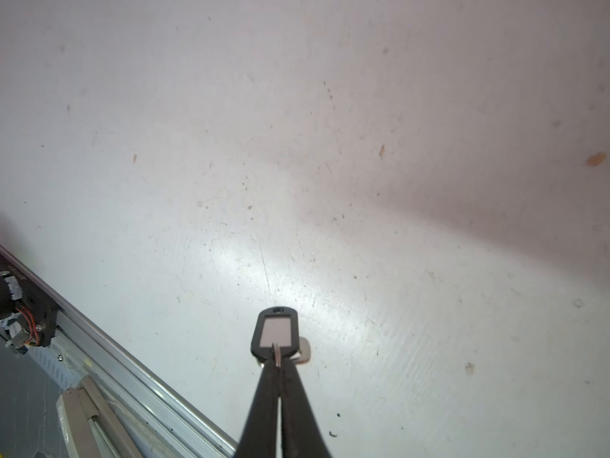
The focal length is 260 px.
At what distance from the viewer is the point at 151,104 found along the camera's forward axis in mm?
245

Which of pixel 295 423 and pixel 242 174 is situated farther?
pixel 242 174

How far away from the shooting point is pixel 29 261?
0.338 metres

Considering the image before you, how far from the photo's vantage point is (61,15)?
26.8cm

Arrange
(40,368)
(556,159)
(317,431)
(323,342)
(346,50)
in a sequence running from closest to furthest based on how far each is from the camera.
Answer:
1. (317,431)
2. (556,159)
3. (346,50)
4. (323,342)
5. (40,368)

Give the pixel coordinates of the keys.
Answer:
(275, 333)

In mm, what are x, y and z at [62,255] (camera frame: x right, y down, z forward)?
(-331, 34, 313)

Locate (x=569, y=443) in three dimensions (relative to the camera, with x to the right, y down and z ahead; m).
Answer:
(0.164, 0.125, 0.180)

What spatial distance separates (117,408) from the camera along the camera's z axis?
11.95 inches

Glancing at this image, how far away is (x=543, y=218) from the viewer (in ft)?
0.562

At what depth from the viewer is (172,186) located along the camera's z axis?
0.247 m

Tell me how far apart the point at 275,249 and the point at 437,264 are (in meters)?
0.123

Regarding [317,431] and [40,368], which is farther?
[40,368]

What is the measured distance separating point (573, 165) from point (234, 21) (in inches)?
9.98

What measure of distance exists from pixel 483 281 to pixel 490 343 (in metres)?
0.040

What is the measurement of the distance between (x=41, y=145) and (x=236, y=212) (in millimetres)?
309

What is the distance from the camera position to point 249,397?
24.7cm

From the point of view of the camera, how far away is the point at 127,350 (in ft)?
0.963
